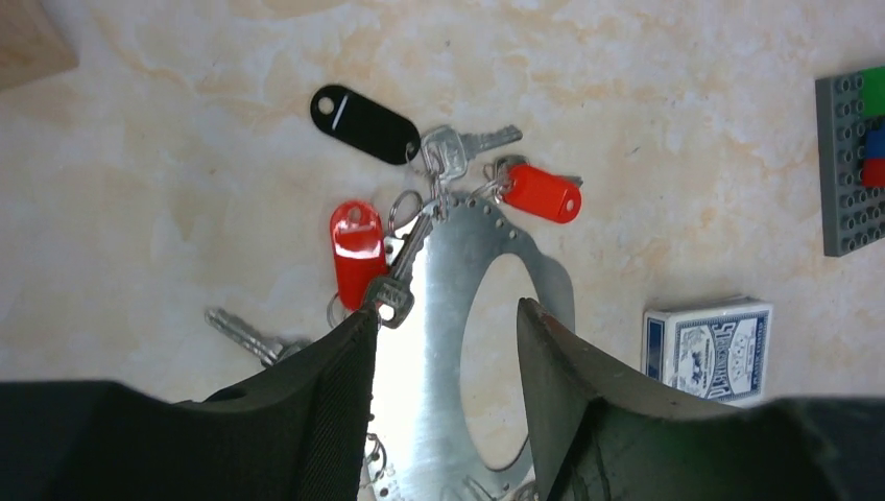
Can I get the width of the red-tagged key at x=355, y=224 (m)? 0.021 meters
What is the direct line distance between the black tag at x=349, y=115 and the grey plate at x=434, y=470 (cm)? 17.1 centimeters
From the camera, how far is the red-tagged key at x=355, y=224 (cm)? 18.8 centimeters
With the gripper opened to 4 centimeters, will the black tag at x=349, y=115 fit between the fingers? Yes
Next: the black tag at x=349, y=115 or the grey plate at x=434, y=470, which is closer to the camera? The black tag
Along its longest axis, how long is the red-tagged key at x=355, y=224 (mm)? 40 millimeters
